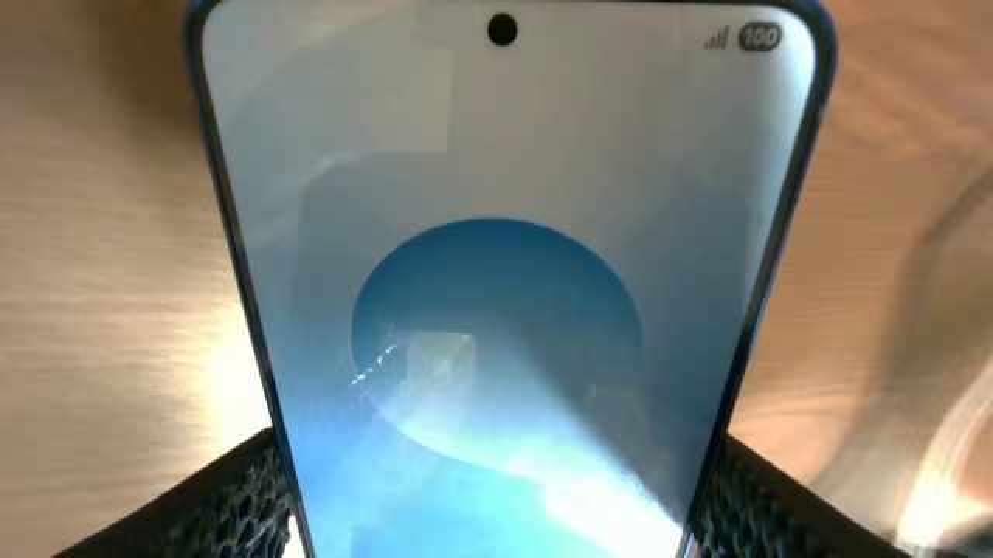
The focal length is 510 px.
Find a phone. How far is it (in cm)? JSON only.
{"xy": [508, 168], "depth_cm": 6.4}
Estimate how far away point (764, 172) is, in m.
0.06
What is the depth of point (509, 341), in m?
0.07
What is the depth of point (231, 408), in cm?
15.8
